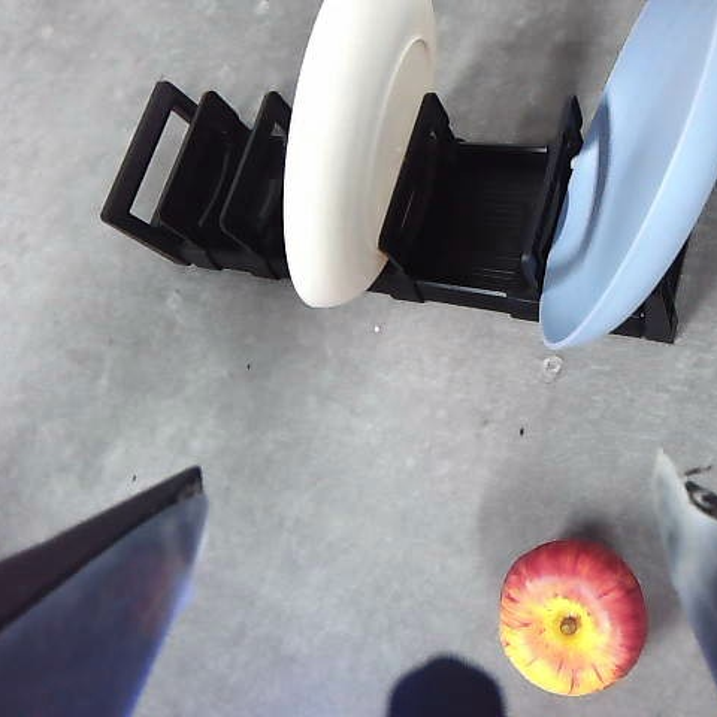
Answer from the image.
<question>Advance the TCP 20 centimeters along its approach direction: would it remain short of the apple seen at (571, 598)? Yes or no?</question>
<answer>no</answer>
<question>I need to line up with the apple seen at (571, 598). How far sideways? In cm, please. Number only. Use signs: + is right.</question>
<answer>6.3</answer>
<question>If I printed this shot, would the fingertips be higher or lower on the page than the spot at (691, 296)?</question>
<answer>lower</answer>
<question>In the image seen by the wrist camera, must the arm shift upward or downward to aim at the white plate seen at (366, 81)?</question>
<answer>up</answer>
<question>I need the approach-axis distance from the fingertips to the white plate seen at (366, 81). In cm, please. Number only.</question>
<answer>21.6</answer>
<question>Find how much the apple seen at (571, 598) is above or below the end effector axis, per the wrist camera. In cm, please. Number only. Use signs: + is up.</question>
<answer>-14.5</answer>
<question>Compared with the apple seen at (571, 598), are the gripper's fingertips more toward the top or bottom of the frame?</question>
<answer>top</answer>
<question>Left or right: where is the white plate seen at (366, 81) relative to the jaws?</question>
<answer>left</answer>
